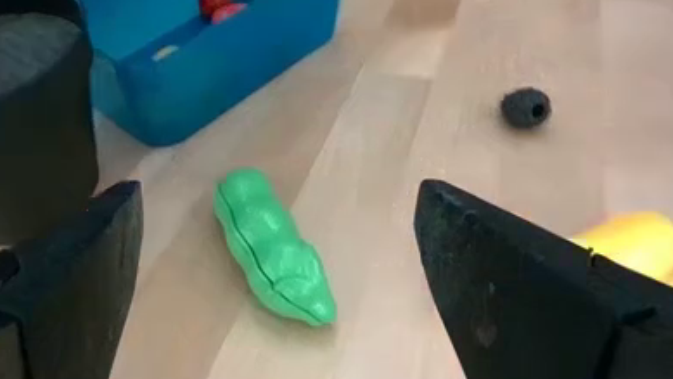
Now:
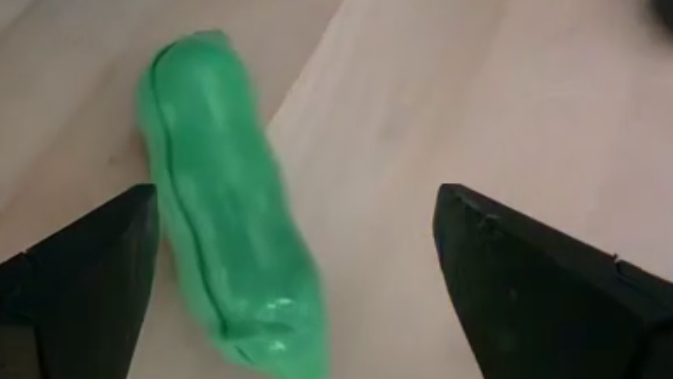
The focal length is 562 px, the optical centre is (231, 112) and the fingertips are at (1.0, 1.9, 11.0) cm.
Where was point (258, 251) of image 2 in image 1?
[284, 249]
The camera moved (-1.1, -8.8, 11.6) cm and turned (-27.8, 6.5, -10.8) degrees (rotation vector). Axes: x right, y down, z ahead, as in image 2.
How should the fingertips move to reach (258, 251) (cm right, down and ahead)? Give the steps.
In image 1: (284, 249)
Lens distortion: small
Without the rotation = (284, 249) rotated by (27.8, -6.5, 10.8) degrees = (219, -26)
Shift in y = -26 - 251 = -277 px
Pixels from centre = -26 - 112 = -138 px
Depth = (focal length * move down - pixels from centre * move ahead) / shift = (562 * (-8.8) - (-138) * 11.6) / (-277) = (-4945.6 - (-1600.8)) / (-277) = -3344.8 / (-277) = 12.1 cm
Right of the camera = (x - centre x) * depth / focal length = (258 - 231) * 12.1 / 562 = 0.6 cm
Down from the camera = (y - centre y) * depth / focal length = (251 - 112) * 12.1 / 562 = 3.0 cm
From the fingertips = (right, down, depth) - fingertips = (0.6, 3.0, 12.1) - (1.0, 1.9, 11.0) = (-0.4, 1.1, 1.1) cm
Would closing now pinch that exact spot? maybe
